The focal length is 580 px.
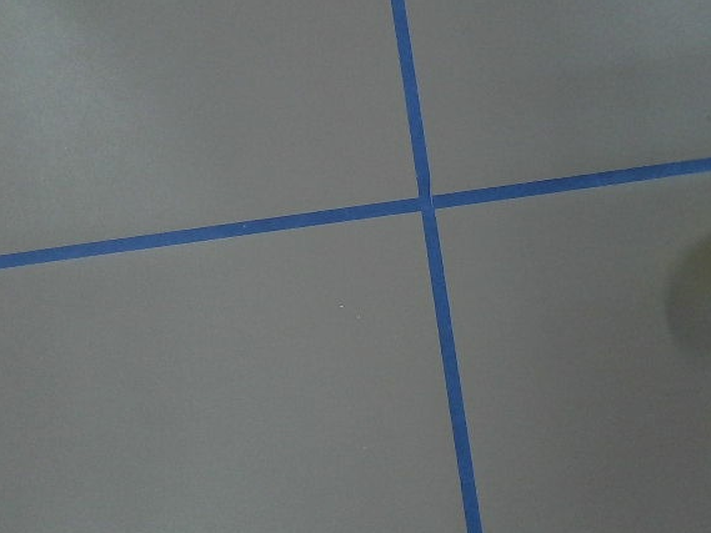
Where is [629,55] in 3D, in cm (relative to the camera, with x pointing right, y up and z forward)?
(19.9, 15.3, 41.9)

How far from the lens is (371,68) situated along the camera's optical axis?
0.43 m

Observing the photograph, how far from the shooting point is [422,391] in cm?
40.7

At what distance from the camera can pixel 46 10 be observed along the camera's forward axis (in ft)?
1.48

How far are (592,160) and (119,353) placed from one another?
0.37 meters

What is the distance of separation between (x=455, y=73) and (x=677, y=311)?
0.755 ft

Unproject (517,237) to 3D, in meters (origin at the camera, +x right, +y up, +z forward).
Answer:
(0.115, 0.020, 0.412)

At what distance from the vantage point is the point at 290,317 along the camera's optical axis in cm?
41.7

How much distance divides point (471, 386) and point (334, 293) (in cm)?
11.6

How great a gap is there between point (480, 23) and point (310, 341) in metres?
0.27

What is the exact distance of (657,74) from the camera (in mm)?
416

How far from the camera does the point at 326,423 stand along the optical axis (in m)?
0.41

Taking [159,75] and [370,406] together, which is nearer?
[370,406]

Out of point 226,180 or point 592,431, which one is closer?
point 592,431

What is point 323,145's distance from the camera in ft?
1.40

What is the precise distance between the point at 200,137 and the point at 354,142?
0.12 metres

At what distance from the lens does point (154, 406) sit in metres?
0.42

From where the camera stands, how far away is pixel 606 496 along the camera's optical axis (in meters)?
0.39

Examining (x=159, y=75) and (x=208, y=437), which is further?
(x=159, y=75)

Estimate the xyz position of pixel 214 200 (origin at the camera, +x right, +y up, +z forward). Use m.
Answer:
(-0.104, 0.049, 0.428)

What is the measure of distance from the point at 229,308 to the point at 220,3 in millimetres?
234
